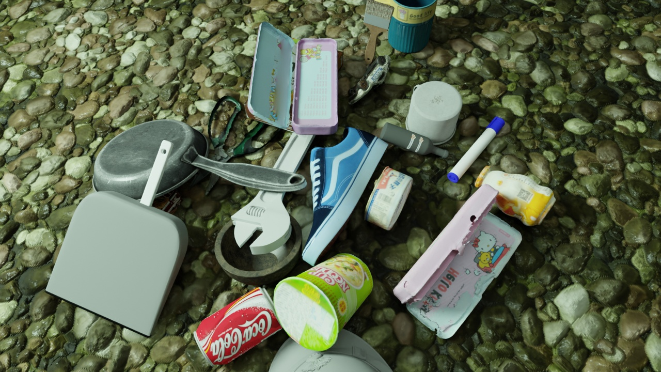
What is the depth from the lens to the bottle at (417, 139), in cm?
75.8
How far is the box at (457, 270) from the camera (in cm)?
64.6
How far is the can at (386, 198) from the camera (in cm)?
69.1
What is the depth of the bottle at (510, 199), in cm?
70.0
